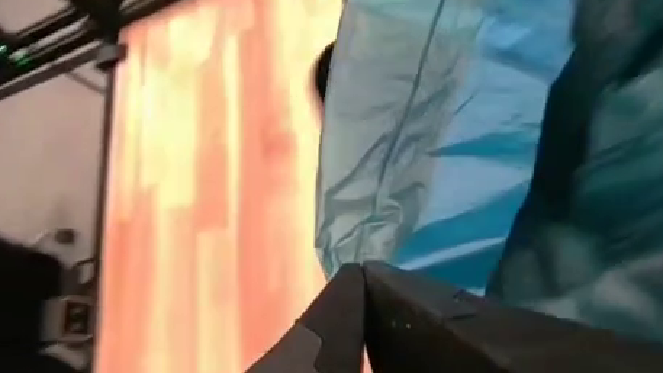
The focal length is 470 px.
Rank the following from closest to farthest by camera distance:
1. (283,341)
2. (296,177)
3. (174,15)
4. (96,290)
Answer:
(283,341)
(296,177)
(96,290)
(174,15)

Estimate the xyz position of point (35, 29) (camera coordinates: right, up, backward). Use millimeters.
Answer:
(-491, 259, -759)

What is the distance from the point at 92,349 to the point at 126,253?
0.114 metres

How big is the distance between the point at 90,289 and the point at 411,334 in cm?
57.0

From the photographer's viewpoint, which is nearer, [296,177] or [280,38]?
[296,177]

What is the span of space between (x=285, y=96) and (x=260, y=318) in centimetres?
24.4

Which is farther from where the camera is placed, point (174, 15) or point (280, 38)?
point (174, 15)

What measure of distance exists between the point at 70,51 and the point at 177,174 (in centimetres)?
34.8

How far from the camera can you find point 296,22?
1.845 feet

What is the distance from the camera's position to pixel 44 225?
174.0 cm

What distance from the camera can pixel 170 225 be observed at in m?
0.536

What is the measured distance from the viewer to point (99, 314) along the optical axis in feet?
1.753

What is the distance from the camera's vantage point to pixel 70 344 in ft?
1.633

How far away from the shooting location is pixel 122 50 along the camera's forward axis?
670mm

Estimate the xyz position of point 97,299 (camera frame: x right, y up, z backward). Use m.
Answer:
(-0.278, -0.135, -0.542)

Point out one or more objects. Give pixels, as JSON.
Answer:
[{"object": "teal film", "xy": [430, 153]}]

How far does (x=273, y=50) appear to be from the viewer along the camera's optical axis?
0.561m

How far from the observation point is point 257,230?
48.9cm
